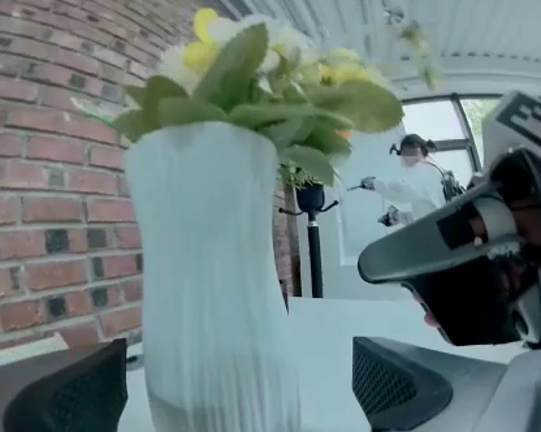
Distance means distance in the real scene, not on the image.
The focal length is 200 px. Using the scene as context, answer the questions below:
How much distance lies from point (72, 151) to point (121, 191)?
0.454ft

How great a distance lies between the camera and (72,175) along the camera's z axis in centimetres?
27.6

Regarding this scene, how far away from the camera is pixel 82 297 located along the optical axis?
252 mm

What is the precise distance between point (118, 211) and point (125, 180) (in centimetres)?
7.8

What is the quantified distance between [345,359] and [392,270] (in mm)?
239

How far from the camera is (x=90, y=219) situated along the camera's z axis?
0.986 feet

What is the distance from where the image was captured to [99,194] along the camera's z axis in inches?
12.82

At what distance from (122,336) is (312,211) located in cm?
82.3

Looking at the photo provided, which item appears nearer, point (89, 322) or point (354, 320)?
point (89, 322)

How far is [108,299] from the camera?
298mm

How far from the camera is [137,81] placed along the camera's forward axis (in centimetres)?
43.9

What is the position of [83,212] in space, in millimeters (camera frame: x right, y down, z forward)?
(-363, -22, 290)

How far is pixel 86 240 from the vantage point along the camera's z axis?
0.938 ft

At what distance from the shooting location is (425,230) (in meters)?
0.12

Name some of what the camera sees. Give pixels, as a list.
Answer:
- flowers [255, 85]
- vase [211, 285]

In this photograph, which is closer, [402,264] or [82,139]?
[402,264]

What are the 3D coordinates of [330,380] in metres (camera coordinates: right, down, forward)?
(0.094, 0.226, 0.216)

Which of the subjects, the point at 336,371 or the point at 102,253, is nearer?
the point at 336,371
